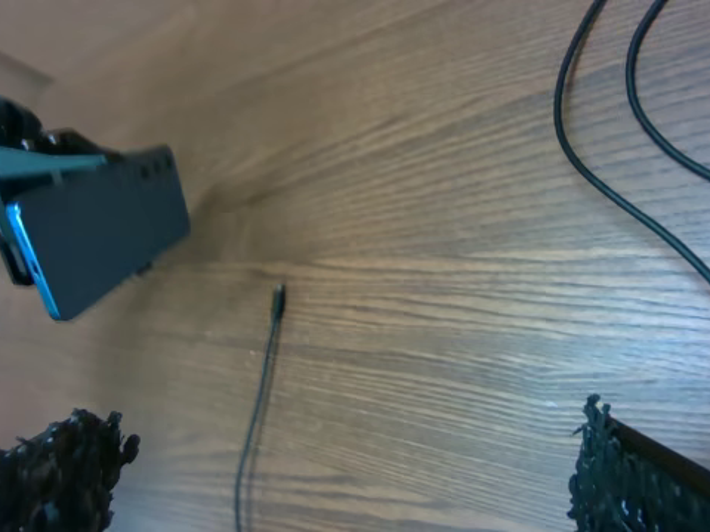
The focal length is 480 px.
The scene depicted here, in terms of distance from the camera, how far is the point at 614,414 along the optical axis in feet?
0.860

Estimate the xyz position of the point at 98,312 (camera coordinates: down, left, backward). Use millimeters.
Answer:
(60, 331, -615)

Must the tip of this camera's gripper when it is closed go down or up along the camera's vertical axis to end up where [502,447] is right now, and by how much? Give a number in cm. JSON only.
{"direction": "down", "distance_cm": 7.6}

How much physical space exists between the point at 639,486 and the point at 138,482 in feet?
1.742

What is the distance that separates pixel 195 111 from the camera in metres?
0.580

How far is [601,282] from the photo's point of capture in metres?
0.280

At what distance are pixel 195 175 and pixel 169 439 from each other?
28.7 cm

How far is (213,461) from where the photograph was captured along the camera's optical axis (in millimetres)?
434

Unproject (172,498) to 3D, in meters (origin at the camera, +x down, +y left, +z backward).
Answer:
(0.223, 0.175, -0.458)

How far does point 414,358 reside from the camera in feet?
1.112

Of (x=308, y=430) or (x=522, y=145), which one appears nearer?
(x=522, y=145)

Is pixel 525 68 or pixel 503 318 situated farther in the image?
pixel 525 68

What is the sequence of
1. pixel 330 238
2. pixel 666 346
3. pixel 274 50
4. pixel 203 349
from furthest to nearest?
pixel 274 50 → pixel 203 349 → pixel 330 238 → pixel 666 346

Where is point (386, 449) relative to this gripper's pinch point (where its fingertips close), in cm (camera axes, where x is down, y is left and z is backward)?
(9.5, -2.3, -24.2)

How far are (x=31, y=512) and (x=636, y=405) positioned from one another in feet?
0.904

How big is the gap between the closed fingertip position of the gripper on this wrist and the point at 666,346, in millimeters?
231

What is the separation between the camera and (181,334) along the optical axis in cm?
50.1

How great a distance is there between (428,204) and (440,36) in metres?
0.144

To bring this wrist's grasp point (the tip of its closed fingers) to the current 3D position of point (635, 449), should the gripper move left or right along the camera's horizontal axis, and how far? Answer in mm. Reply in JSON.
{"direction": "right", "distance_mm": 47}

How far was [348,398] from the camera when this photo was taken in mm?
364

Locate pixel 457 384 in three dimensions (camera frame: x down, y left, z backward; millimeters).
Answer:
(78, -68, -317)

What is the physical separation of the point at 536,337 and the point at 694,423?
8.8 cm

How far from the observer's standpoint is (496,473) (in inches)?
11.46

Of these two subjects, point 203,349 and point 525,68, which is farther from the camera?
point 203,349

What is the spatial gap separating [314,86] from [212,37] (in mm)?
221

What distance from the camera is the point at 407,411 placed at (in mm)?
333

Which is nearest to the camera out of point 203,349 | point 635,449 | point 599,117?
point 635,449
